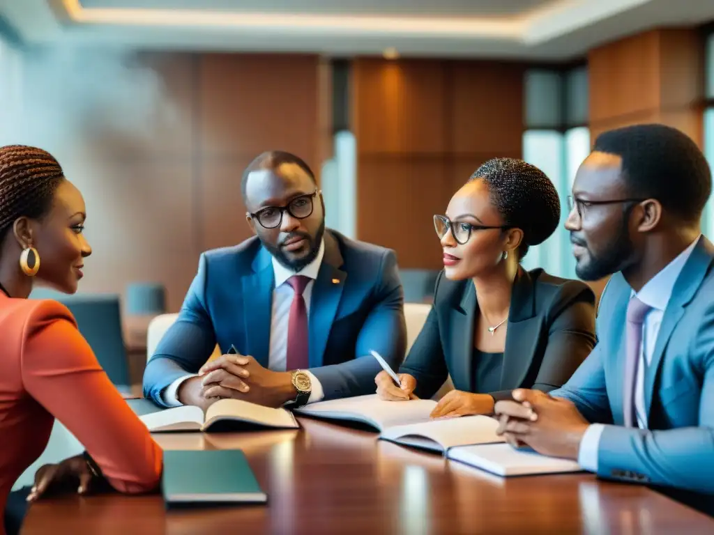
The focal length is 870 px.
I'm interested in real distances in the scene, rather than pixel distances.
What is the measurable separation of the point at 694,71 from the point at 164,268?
554 centimetres

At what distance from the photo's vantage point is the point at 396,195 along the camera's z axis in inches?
380

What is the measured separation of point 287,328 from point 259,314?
3.5 inches

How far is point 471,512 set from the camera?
3.88ft

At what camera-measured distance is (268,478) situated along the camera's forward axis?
4.51 feet

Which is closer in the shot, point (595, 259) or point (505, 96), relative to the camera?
point (595, 259)

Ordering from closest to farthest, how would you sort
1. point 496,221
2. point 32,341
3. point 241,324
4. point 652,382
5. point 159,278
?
1. point 32,341
2. point 652,382
3. point 496,221
4. point 241,324
5. point 159,278

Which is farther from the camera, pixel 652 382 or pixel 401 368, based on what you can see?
pixel 401 368

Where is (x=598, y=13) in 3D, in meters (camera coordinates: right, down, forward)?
(2.15, -2.27, 7.72)

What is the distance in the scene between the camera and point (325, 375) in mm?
2160

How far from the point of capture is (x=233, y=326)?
97.4 inches

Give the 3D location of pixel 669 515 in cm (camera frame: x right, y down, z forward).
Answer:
(42, 33, 116)

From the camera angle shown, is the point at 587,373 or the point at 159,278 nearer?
the point at 587,373

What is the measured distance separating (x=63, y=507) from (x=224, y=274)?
1.32 metres

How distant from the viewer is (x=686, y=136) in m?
1.53

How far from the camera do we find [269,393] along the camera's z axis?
2.00m

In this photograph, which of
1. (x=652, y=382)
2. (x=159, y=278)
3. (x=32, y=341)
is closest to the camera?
(x=32, y=341)

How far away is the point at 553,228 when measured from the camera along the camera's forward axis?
219cm

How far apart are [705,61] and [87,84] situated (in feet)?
19.7

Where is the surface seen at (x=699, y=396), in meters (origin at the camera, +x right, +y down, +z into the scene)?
(0.58, 0.22, 1.48)

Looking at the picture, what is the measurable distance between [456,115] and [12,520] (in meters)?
8.59

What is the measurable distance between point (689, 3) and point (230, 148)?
15.0ft

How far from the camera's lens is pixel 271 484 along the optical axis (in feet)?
4.39
